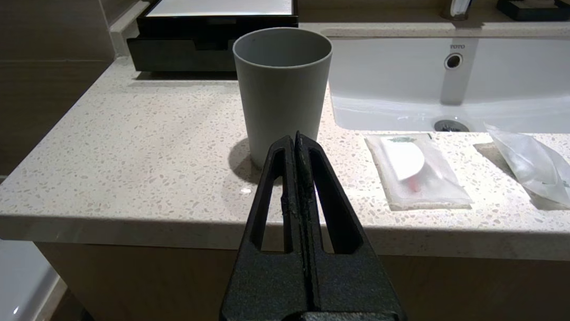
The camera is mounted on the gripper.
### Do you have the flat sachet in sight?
Yes

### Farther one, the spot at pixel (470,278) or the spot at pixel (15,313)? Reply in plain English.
Of the pair the spot at pixel (470,278) and the spot at pixel (15,313), the one farther out is the spot at pixel (15,313).

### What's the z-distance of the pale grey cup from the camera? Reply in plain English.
The pale grey cup sits 9.6 in from the camera.

